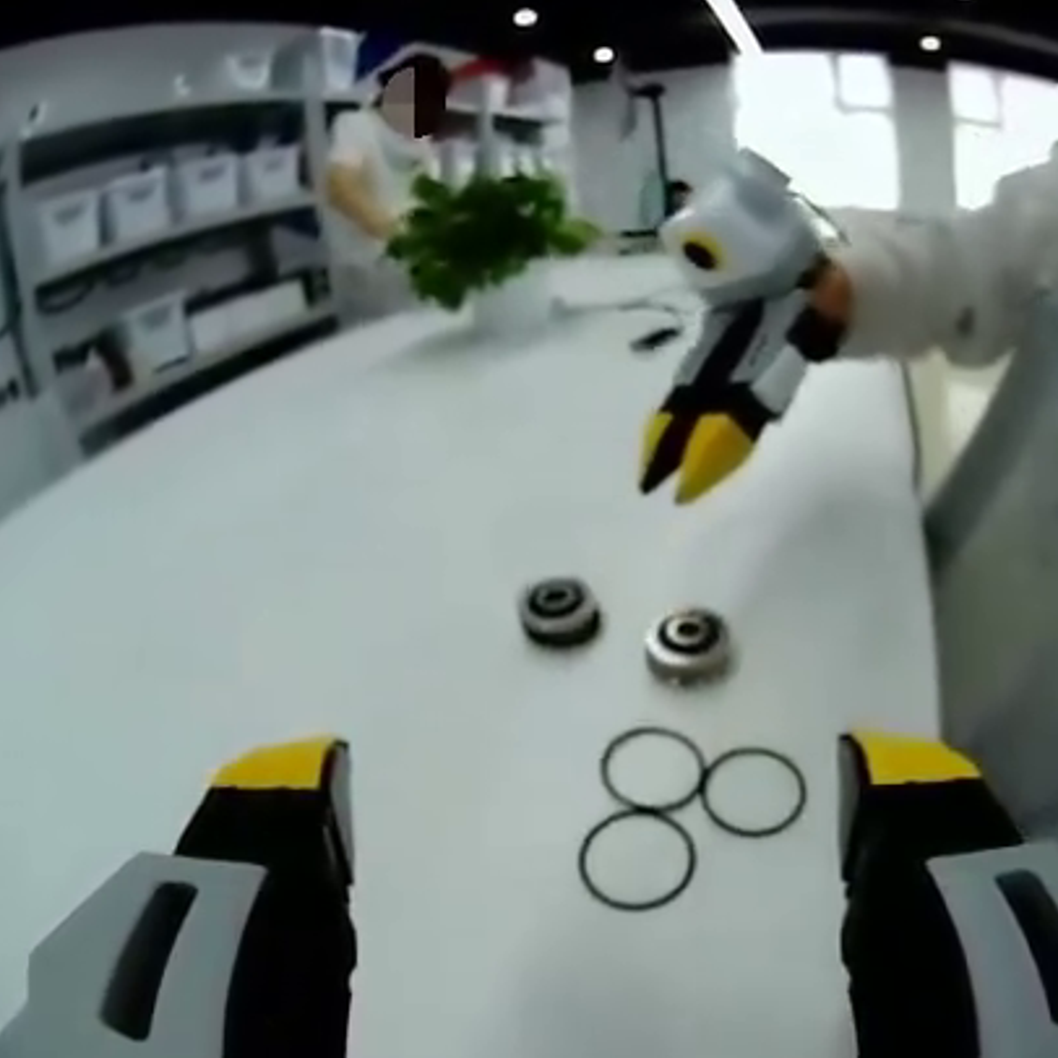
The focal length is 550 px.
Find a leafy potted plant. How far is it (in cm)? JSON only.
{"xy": [470, 243], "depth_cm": 80.3}
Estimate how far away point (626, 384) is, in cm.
63.7
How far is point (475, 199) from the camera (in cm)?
79.2
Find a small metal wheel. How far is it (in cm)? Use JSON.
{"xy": [556, 608], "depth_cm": 28.2}
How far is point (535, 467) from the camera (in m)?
0.471
